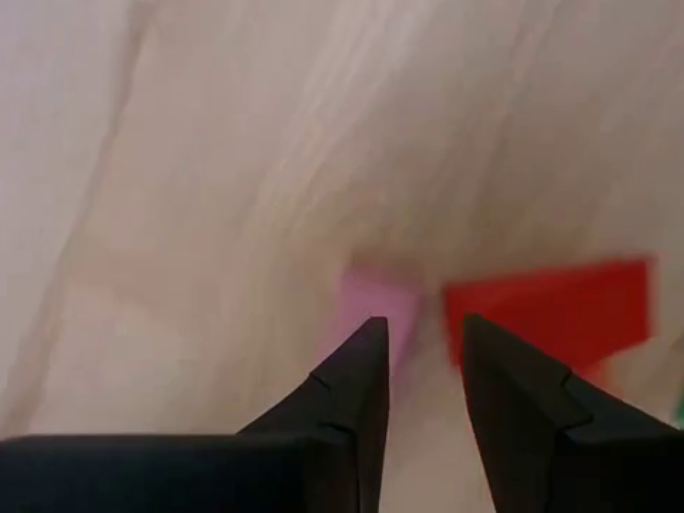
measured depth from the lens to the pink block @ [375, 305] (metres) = 0.149
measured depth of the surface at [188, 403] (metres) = 0.168
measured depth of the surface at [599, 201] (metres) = 0.132
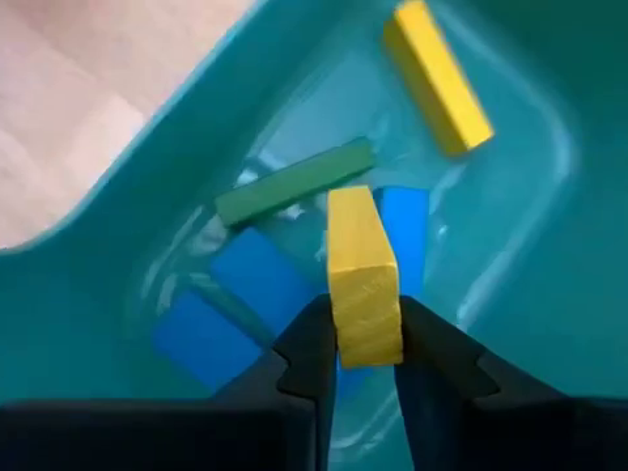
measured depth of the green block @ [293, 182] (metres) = 0.195
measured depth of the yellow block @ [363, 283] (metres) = 0.085
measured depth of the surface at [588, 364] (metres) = 0.159
